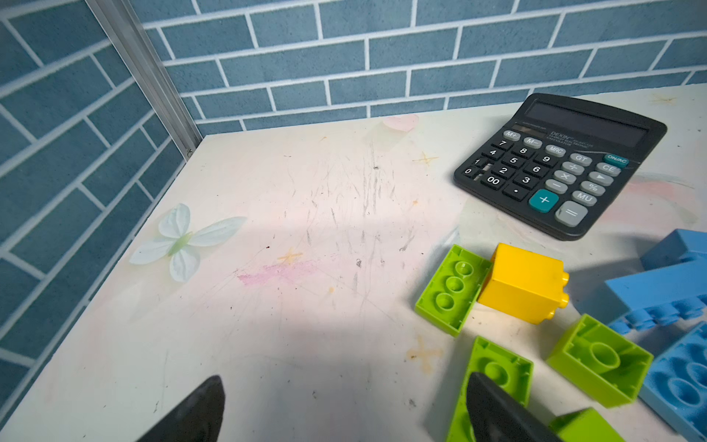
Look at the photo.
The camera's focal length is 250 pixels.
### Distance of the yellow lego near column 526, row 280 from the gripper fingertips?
14.1 centimetres.

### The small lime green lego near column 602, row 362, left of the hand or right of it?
Right.

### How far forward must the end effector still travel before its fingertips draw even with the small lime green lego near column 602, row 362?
3.5 centimetres.

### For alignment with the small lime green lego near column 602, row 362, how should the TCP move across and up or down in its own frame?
Right: 15.0 centimetres, then down: 3.5 centimetres.

